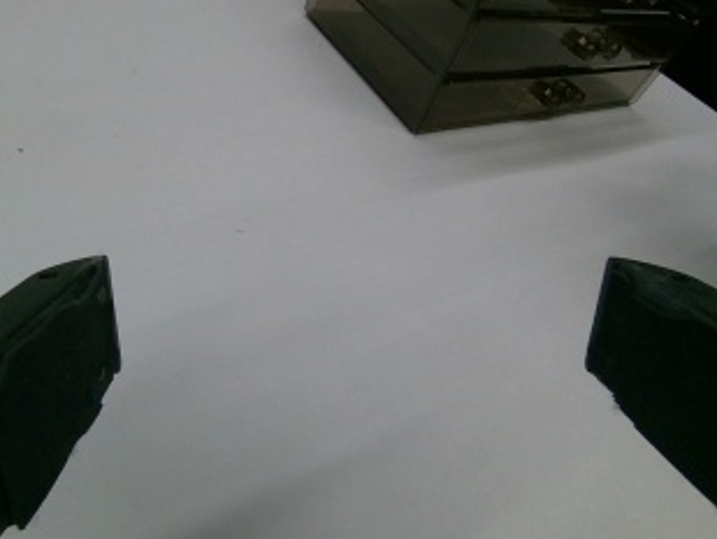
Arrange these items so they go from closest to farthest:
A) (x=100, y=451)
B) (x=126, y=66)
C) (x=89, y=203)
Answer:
(x=100, y=451), (x=89, y=203), (x=126, y=66)

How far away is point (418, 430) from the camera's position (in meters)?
0.170

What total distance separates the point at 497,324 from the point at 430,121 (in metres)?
0.126

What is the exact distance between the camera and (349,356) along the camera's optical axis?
179 millimetres

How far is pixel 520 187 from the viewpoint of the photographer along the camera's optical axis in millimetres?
287

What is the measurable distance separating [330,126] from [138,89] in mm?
96

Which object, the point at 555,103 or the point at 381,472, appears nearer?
the point at 381,472

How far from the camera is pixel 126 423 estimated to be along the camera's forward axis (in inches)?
5.45

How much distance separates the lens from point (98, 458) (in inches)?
5.13

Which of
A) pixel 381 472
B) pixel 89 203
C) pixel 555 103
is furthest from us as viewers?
pixel 555 103

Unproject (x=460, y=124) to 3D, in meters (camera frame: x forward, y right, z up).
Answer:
(0.303, 0.060, 0.086)

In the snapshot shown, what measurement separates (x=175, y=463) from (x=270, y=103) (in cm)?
18.7

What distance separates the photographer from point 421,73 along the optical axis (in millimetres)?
269

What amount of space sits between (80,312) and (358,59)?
0.881 ft

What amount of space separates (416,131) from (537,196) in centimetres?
7.6

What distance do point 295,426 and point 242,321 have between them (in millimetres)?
41

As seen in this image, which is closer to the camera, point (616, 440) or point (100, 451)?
point (100, 451)

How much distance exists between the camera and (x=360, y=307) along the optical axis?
0.195m

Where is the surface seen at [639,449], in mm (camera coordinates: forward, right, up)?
(196, 105, -68)

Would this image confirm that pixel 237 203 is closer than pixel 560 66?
Yes

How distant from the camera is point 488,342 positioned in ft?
0.674

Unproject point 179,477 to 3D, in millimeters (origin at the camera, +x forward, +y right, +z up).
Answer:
(135, -49, -57)

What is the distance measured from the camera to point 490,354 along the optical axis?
0.202 metres
